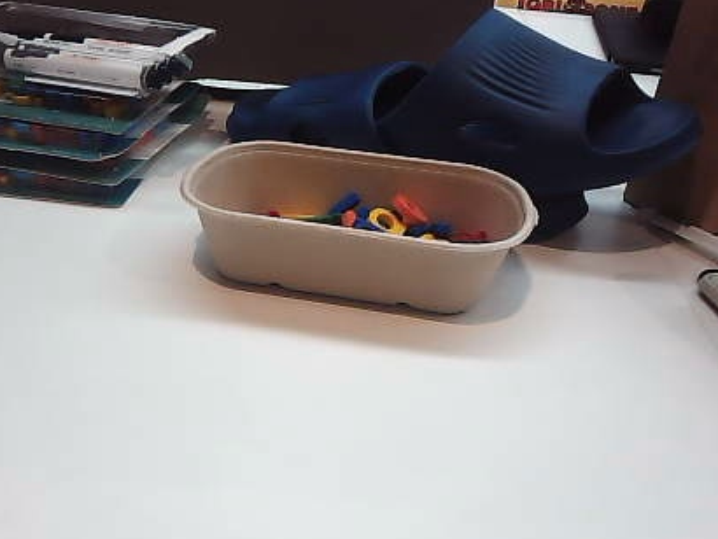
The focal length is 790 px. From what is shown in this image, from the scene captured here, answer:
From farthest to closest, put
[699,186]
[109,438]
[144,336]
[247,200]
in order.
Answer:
[699,186] → [247,200] → [144,336] → [109,438]

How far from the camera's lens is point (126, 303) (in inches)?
16.13

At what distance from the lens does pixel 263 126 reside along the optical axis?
1.894 ft

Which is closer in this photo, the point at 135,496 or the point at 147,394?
the point at 135,496

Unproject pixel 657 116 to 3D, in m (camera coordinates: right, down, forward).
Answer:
(0.180, -0.092, 0.504)

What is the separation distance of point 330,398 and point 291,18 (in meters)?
0.42

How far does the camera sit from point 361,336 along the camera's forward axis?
40.3cm

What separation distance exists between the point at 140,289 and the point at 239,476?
15.6 cm

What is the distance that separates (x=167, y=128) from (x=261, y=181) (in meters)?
0.14

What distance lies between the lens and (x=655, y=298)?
464 millimetres

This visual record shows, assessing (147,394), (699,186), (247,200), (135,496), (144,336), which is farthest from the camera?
(699,186)

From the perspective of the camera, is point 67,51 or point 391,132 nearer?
point 391,132

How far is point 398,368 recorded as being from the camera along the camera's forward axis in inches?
14.98

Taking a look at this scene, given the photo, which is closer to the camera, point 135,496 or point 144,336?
point 135,496

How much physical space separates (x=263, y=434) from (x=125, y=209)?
240 millimetres

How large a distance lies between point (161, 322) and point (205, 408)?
0.07m

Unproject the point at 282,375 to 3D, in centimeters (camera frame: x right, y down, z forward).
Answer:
(-3.5, 4.9, 36.6)

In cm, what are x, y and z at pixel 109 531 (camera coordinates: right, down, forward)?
(-8.9, 9.3, 27.4)

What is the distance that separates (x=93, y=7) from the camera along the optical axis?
2.202 feet

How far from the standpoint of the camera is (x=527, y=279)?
1.552 feet

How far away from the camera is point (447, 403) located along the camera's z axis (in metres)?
0.36

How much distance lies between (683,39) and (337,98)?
0.726 ft

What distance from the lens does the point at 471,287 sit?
414 millimetres
